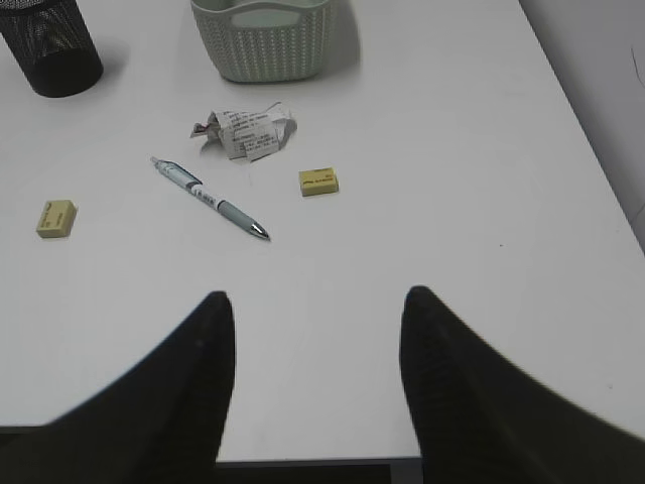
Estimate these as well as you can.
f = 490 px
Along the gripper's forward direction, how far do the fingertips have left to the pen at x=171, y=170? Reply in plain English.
It's 33.7 cm.
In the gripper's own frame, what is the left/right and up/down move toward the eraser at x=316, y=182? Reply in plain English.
The alignment correction needed for the eraser at x=316, y=182 in the gripper's frame is 0.4 cm to the right and 7.5 cm down.
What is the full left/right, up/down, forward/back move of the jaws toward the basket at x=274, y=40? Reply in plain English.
Move the gripper 3.6 cm to the left, 3.5 cm up and 42.0 cm forward.
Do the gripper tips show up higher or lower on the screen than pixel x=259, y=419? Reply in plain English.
In the picture, the gripper tips appear higher than pixel x=259, y=419.
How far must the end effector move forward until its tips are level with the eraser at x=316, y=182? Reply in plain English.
Still 31.5 cm.
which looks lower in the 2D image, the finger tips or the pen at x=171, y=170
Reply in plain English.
The finger tips are lower in the 2D image.
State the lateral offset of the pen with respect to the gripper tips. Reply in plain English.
From here, 12.9 cm to the left.
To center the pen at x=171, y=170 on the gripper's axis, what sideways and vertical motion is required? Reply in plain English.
To line the gripper up with the pen at x=171, y=170 in its own frame, it should move 12.9 cm to the left and 7.1 cm down.
